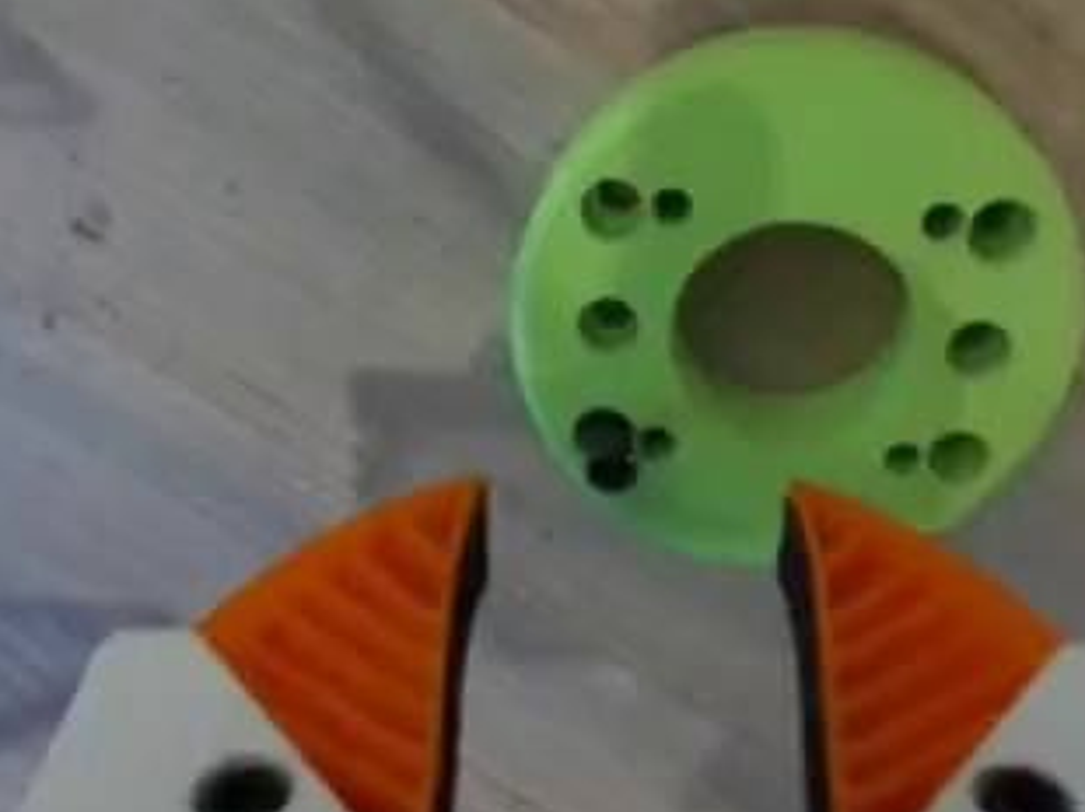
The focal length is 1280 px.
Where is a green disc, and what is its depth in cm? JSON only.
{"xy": [796, 127], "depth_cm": 18.5}
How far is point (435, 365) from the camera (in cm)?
22.7
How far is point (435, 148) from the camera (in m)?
0.209
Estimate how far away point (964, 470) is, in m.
0.207
